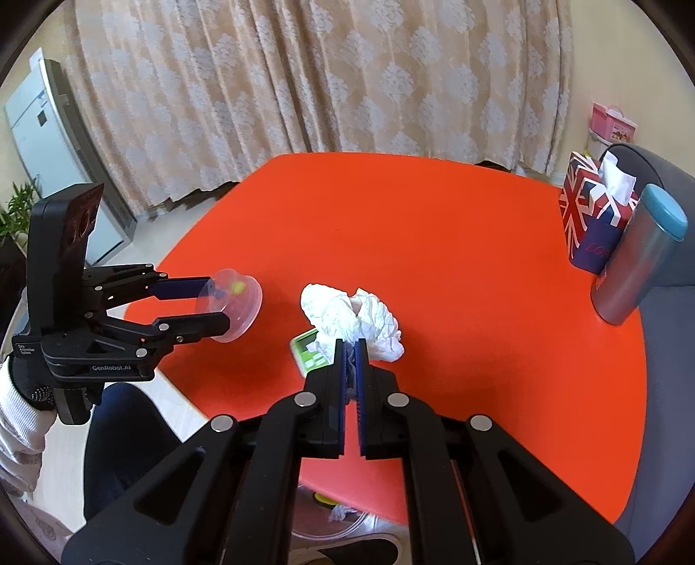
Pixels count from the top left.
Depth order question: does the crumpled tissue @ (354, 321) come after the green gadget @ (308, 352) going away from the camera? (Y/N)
N
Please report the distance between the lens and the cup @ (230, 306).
178 mm
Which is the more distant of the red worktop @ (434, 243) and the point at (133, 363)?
The red worktop @ (434, 243)
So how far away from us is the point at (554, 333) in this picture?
210 mm
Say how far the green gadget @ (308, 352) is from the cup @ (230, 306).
95 mm
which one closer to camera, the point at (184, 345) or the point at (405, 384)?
The point at (405, 384)
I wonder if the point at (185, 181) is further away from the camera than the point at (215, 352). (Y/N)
Y
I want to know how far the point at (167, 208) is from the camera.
1616 mm
